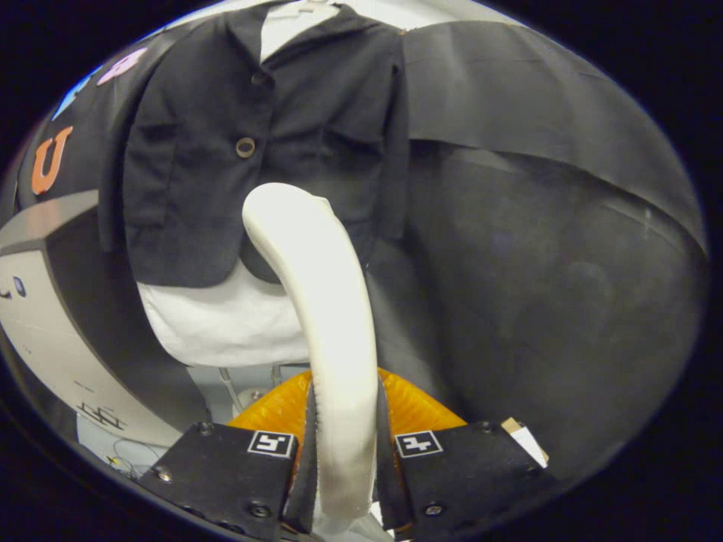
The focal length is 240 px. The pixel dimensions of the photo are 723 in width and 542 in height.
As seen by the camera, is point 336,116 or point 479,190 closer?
point 336,116

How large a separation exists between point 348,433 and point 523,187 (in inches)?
17.82

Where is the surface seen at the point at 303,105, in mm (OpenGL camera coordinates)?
(-50, 173, -165)

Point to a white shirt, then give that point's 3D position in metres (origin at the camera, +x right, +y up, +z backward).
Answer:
[224,321], at (-0.147, -0.062, -0.227)

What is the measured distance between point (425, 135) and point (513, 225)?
31.4cm

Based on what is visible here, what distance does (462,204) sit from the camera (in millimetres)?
449

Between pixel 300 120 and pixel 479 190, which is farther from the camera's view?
pixel 479 190

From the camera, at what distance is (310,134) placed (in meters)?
0.187

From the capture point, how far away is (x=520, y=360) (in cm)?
36.1

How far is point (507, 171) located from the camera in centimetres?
34.2

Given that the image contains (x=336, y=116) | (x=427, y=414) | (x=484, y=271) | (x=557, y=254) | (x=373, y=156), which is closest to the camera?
(x=427, y=414)

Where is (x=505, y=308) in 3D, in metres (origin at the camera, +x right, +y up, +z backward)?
(0.276, -0.080, -0.399)

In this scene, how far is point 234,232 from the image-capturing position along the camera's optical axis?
0.644 feet

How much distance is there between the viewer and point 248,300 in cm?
23.5

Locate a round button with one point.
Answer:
(245, 147)

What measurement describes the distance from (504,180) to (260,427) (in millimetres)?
490

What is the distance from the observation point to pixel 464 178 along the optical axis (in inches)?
16.74

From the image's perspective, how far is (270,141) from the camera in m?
0.175

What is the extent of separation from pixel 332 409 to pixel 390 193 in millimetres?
269

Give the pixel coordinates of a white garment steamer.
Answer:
(323, 301)
